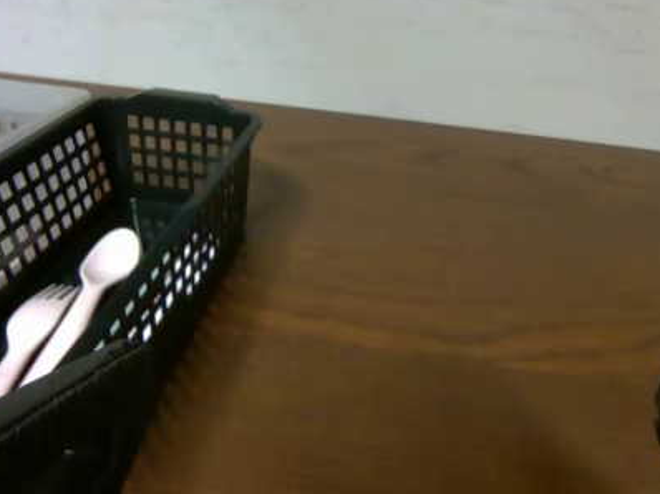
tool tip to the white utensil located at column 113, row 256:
33 centimetres
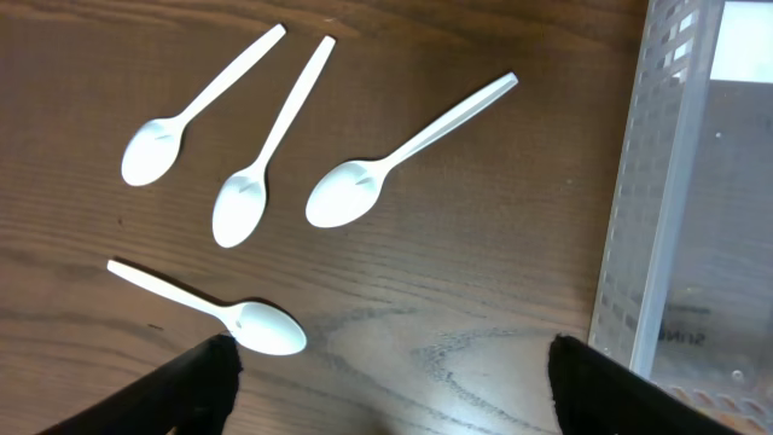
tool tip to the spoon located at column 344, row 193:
19 centimetres
